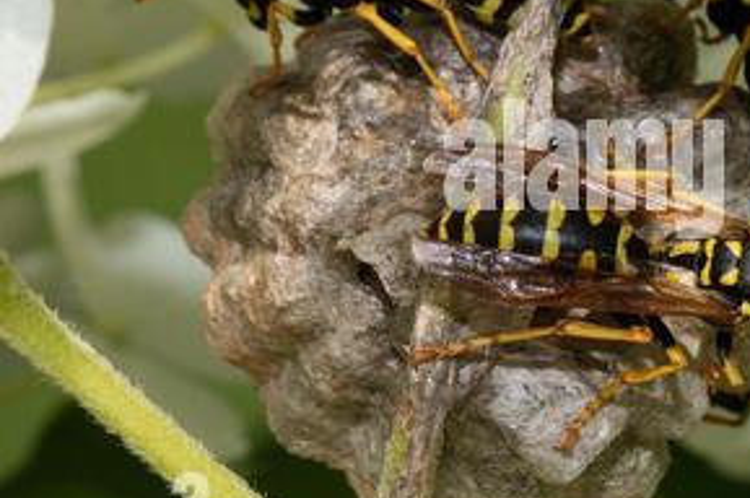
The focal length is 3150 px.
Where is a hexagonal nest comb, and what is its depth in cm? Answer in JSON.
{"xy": [367, 289], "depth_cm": 12.1}
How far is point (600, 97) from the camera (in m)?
0.124
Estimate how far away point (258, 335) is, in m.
0.122
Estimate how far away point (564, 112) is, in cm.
12.3
